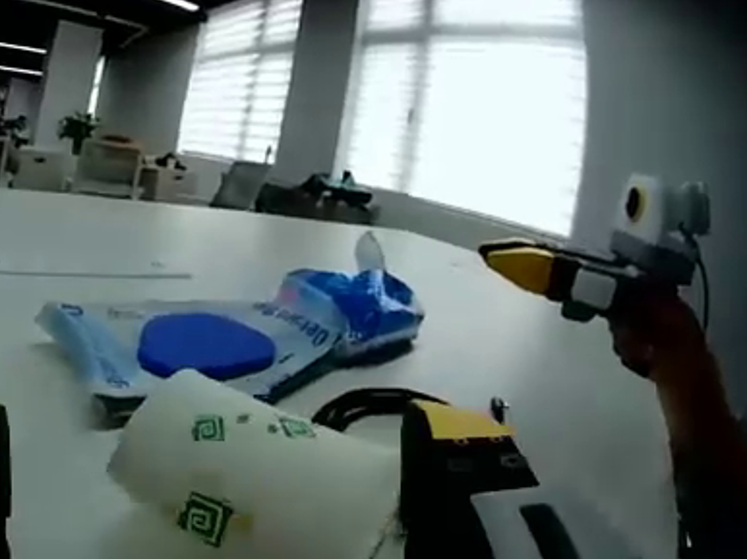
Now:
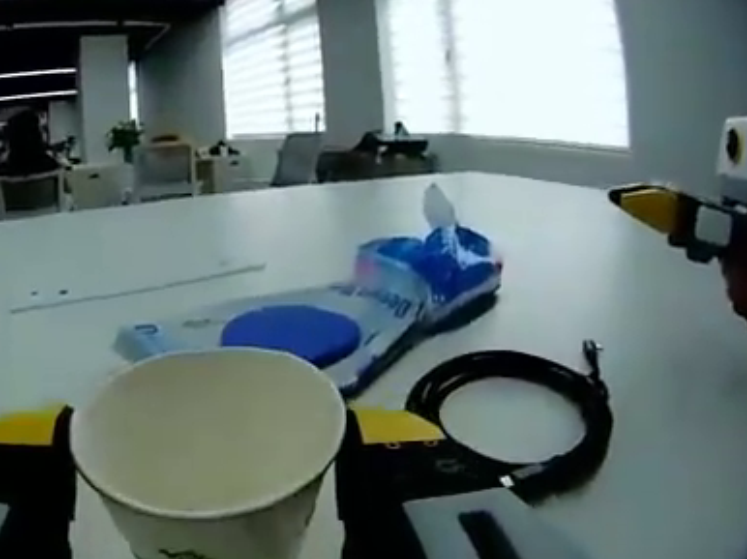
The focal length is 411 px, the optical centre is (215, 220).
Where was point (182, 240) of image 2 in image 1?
[117, 238]
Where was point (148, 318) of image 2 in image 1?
[74, 300]
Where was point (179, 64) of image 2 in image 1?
[147, 70]
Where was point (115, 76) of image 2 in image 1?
[82, 67]
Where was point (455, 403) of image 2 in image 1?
[358, 431]
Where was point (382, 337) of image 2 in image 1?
[296, 359]
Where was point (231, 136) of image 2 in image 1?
[181, 151]
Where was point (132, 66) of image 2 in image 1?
[101, 61]
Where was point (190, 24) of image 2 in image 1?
[168, 33]
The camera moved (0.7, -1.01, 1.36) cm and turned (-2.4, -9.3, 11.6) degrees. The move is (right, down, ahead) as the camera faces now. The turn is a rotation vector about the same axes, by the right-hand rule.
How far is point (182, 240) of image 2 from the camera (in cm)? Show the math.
Same point in image 1: (117, 238)
Lens distortion: small
Without the rotation = (117, 238) rotated by (2.4, 9.3, -11.6) degrees = (189, 233)
Parallax in x = 189 - 182 = 7 px, too small to triangulate
Estimated depth ≈ 63.3 cm
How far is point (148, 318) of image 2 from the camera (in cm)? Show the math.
Same point in image 1: (74, 300)
Lens distortion: too large to triangulate
Estimated depth ≈ 35.7 cm
